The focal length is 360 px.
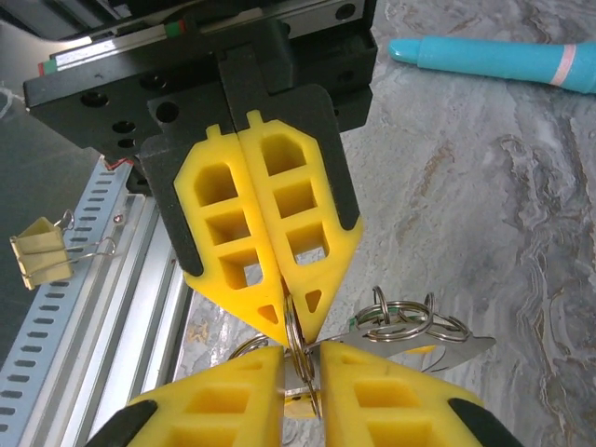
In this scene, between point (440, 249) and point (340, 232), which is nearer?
point (340, 232)

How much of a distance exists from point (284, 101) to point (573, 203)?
1.022 feet

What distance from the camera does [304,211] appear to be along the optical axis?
97mm

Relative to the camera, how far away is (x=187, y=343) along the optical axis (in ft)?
0.900

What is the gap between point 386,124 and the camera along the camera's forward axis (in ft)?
1.207

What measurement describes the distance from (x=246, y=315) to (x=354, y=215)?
0.040 m

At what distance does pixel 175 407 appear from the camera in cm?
6.3

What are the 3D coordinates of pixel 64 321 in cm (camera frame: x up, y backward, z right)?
(-8.0, -29.4, -19.1)

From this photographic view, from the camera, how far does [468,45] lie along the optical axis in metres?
0.370

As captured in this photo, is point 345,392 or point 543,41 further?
point 543,41

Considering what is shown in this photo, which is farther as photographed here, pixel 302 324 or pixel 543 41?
pixel 543 41

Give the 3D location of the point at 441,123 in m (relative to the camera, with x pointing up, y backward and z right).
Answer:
(0.100, -0.361, 0.142)

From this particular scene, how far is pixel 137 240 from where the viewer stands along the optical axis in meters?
0.327

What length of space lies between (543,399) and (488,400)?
0.112 ft

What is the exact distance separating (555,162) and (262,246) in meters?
0.335

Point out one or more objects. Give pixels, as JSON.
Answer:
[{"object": "flat silvery blade", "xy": [447, 345]}]

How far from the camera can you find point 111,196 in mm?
357

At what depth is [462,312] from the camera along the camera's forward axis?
0.265 meters
